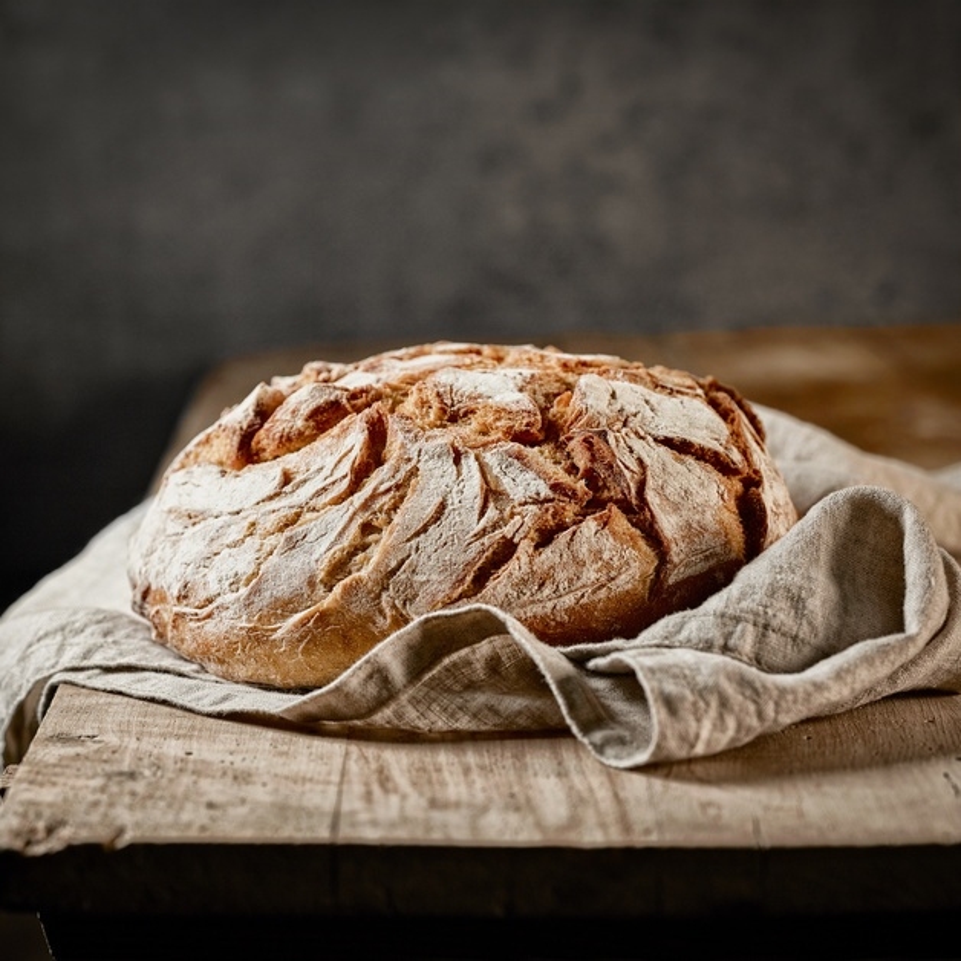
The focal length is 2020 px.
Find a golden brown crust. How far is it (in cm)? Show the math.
Pixel: (452, 504)
Edge pixels: (135, 550), (768, 458)
Apparent span = √((768 - 135)² + (550 - 458)²) = 640 px
Physical span ≈ 24.5 cm
Depth = focal length × physical span / apparent span = 2020 × 24.5 / 640 = 77.3 cm
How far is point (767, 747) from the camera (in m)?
0.712
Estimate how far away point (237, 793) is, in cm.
68.5
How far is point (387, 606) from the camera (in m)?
0.746
